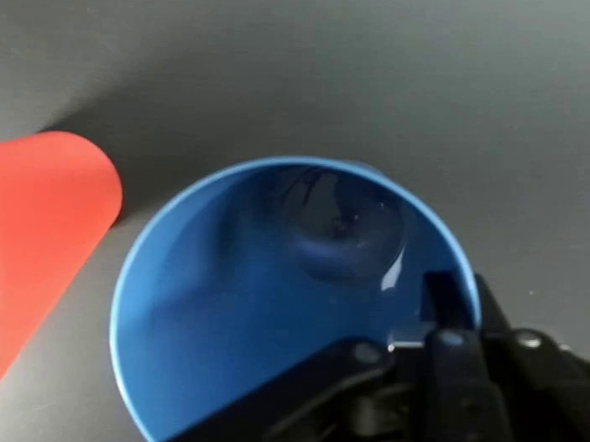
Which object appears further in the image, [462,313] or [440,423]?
[462,313]

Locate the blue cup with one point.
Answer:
(258,301)

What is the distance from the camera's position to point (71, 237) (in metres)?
0.26

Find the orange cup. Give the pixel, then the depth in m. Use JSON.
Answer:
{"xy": [31, 192], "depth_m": 0.245}

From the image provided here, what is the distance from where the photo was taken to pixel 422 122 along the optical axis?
0.31 m

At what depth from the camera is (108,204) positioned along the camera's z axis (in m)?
0.31

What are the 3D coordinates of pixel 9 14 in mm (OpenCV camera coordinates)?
(-135, -98, 311)

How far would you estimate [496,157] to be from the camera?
0.31 metres

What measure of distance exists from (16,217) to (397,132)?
6.94 inches

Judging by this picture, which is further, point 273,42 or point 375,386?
point 273,42

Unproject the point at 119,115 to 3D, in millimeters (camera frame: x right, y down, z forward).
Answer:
(-88, -53, 322)

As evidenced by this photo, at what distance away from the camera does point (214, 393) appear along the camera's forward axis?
189mm

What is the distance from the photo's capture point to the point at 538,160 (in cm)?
30.6

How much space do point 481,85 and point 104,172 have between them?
19.1 cm

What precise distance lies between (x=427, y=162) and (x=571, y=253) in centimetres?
9.5

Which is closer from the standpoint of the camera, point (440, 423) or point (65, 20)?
point (440, 423)

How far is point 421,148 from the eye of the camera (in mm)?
311

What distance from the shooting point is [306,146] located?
0.32 metres

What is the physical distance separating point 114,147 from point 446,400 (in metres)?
0.27
